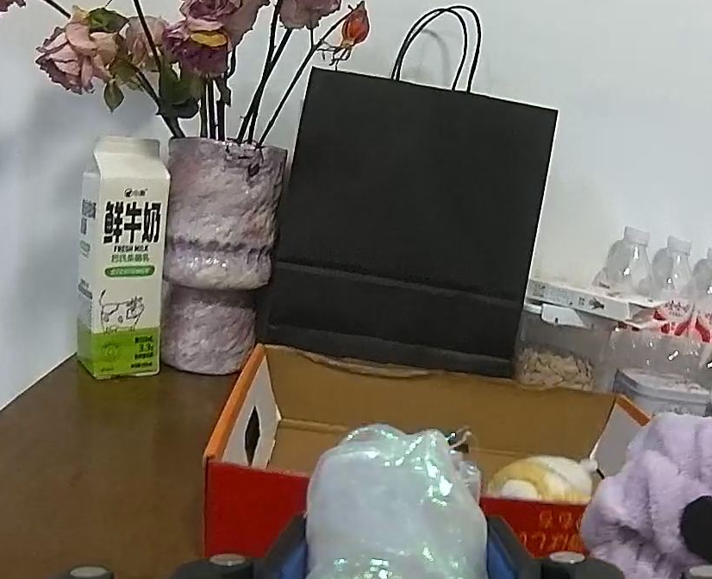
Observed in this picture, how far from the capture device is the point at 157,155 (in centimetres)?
62.3

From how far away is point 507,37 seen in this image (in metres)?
0.715

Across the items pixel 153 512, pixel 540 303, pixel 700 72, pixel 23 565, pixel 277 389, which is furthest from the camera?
pixel 700 72

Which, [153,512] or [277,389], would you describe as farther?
[277,389]

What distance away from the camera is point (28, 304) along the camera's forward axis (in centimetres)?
76.6

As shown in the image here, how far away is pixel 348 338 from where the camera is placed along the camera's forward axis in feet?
2.161

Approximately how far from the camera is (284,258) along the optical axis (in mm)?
650

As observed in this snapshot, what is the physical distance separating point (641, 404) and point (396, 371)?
30.0 cm

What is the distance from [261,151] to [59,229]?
313mm

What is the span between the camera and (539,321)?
66.1 cm

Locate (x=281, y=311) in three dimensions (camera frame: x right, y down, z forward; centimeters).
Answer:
(-7.6, 2.1, 65.7)

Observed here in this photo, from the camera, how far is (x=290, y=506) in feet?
1.050

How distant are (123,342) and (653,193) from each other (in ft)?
2.101

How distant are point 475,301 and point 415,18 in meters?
0.343

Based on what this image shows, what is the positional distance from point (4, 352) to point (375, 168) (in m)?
0.549

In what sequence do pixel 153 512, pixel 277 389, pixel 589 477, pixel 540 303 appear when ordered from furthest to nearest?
1. pixel 540 303
2. pixel 277 389
3. pixel 589 477
4. pixel 153 512

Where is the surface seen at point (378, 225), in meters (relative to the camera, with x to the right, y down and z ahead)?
(0.022, -0.064, 0.643)

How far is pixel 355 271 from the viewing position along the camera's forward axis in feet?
2.133

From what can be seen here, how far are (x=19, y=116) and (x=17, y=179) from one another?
0.081 metres

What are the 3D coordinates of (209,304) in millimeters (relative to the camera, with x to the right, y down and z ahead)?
(-151, 13, 653)

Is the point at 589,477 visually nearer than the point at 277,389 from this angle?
Yes

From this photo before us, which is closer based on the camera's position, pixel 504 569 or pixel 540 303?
pixel 504 569

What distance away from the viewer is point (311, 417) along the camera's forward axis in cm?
55.1
